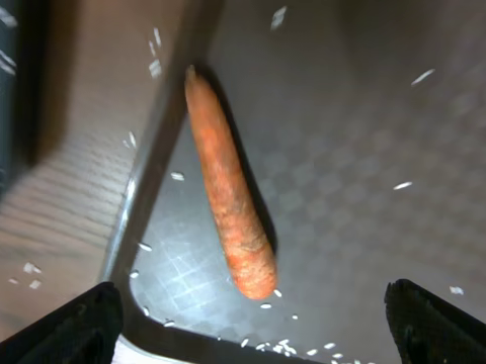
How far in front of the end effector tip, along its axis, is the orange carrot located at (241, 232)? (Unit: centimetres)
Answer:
Estimated 7.4 cm.
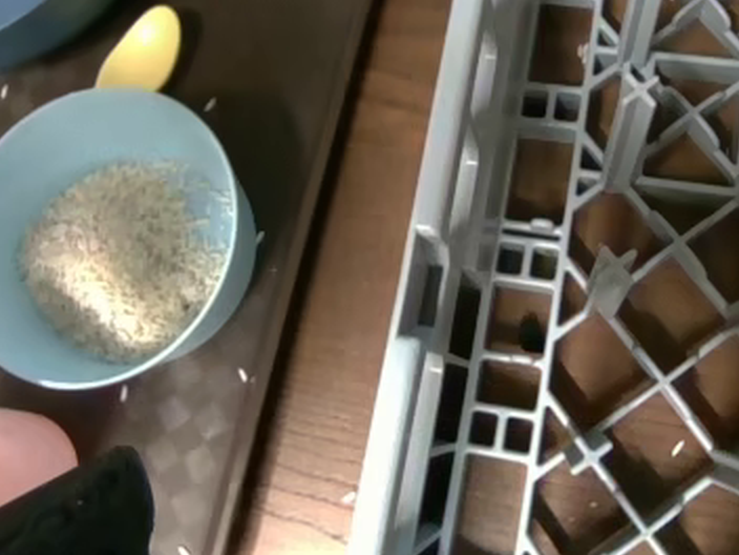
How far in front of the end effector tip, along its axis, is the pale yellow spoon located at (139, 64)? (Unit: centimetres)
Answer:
Estimated 25.1 cm.
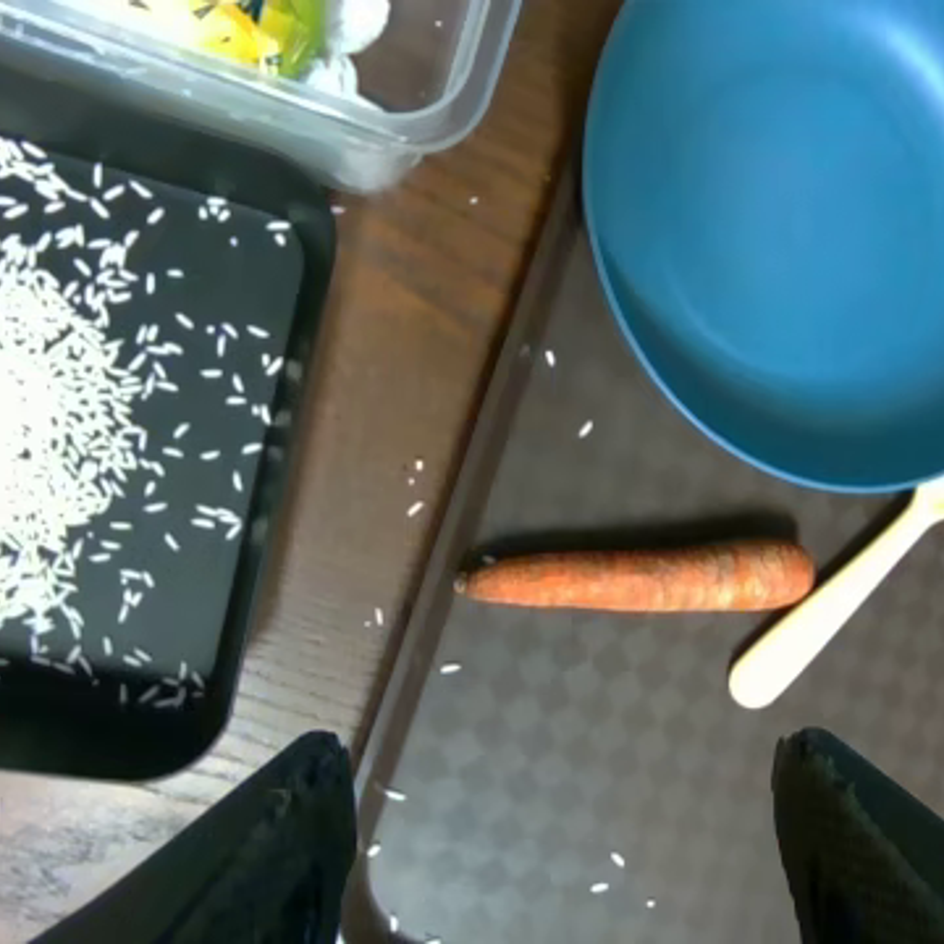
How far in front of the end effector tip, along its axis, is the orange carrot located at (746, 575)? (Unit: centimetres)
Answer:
Estimated 19.0 cm.
